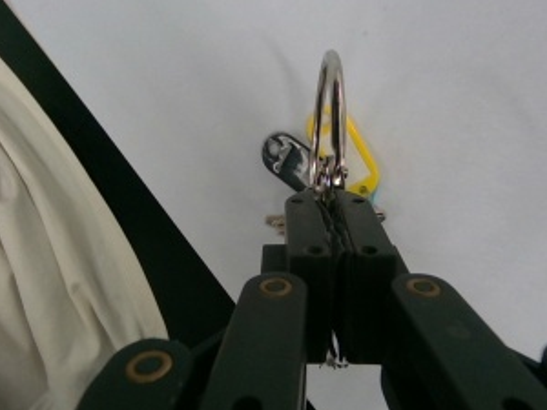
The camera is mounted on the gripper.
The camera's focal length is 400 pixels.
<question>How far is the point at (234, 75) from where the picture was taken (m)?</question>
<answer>~0.205 meters</answer>
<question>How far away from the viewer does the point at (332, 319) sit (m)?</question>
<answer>~0.089 meters</answer>
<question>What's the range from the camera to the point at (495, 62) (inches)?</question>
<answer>~6.8 inches</answer>
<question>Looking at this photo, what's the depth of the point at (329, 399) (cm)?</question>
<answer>~23.6 centimeters</answer>
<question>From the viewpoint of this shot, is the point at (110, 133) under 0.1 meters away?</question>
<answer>No</answer>
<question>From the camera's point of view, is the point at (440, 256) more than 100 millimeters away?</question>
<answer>Yes</answer>
